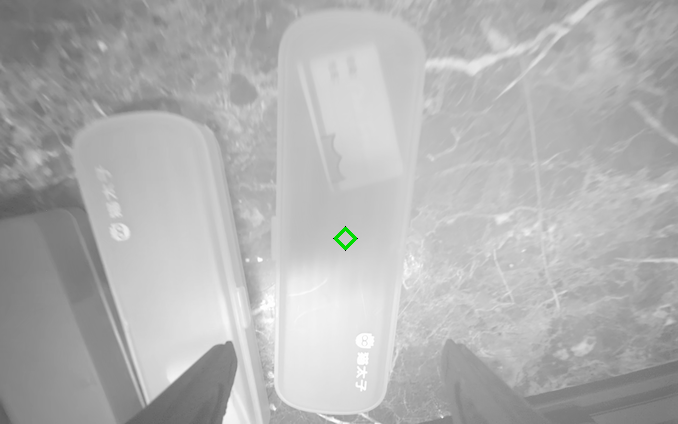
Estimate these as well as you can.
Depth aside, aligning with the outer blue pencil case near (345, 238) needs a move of 0.2 inches to the right and 0.5 inches up.
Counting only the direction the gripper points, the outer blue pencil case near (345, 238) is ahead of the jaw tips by 2.3 inches.
